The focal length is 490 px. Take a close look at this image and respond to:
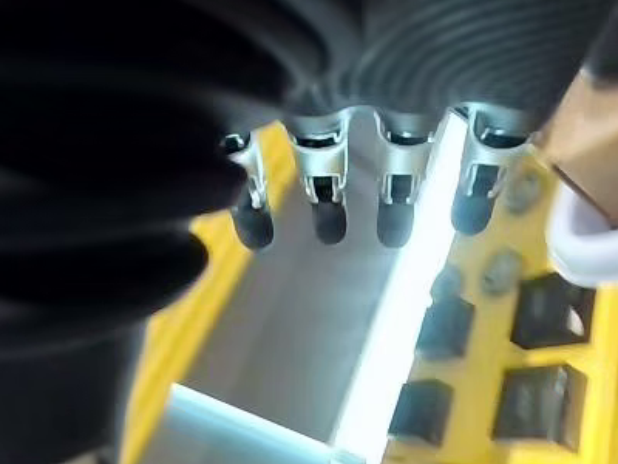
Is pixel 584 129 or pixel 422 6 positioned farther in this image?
pixel 584 129

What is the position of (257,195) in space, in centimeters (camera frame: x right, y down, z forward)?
(-1.7, -1.2, 16.3)

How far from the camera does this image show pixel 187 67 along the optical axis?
63 mm

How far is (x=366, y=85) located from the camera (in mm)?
94

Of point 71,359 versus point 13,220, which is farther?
point 71,359

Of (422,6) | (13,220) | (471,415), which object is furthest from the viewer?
(471,415)

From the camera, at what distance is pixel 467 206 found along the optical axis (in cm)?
16.3

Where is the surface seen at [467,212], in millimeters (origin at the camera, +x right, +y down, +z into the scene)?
(55, -7, 166)

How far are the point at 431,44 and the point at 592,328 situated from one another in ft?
2.071

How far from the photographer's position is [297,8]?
0.217 ft

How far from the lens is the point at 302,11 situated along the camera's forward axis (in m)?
0.067

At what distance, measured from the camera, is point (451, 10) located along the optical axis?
87 mm

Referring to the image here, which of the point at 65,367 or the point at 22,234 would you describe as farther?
the point at 65,367

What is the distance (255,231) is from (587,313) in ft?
1.932

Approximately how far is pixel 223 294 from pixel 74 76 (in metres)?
0.339

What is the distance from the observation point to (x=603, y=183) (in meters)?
0.302

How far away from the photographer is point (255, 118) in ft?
0.263

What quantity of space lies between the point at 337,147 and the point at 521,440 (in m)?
0.577

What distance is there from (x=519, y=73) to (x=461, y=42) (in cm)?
1.4

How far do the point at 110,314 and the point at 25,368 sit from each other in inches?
1.17

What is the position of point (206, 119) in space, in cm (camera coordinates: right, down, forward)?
(-1.4, -1.5, 7.1)

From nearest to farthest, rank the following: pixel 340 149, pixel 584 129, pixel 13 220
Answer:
pixel 13 220, pixel 340 149, pixel 584 129

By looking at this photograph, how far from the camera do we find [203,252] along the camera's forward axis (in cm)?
8.4
